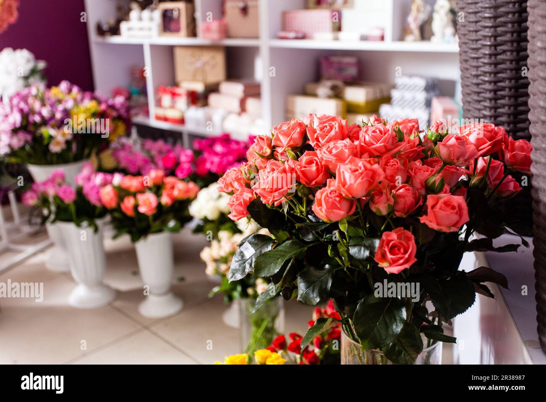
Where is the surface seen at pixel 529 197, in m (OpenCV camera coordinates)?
(0.49, -0.01, 1.01)

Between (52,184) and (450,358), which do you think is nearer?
(450,358)

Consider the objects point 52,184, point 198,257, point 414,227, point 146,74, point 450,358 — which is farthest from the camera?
point 146,74

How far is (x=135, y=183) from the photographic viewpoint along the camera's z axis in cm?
207

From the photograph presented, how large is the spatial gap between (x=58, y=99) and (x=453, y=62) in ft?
5.92

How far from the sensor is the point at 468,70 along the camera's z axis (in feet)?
3.42

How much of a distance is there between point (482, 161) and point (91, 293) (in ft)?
6.67

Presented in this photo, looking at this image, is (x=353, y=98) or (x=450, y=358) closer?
(x=450, y=358)

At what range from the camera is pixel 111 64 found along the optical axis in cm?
378

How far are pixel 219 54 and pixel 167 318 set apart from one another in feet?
5.03

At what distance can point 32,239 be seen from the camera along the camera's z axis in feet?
10.3

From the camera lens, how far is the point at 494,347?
32.7 inches

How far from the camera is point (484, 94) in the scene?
1016mm

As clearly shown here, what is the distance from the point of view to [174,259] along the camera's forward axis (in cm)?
282

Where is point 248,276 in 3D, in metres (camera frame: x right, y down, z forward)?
(-0.08, 0.26, 1.82)

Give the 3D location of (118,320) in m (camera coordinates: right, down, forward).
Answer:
(-0.64, 0.50, 2.21)

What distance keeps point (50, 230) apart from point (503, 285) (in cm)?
247

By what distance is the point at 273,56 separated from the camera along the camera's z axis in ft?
8.38

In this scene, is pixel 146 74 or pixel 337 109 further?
pixel 146 74

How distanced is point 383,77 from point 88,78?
225 cm

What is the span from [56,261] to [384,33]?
1949 mm

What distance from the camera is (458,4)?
41.1 inches

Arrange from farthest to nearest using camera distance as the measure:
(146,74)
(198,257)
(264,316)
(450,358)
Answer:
(146,74) > (198,257) > (264,316) > (450,358)
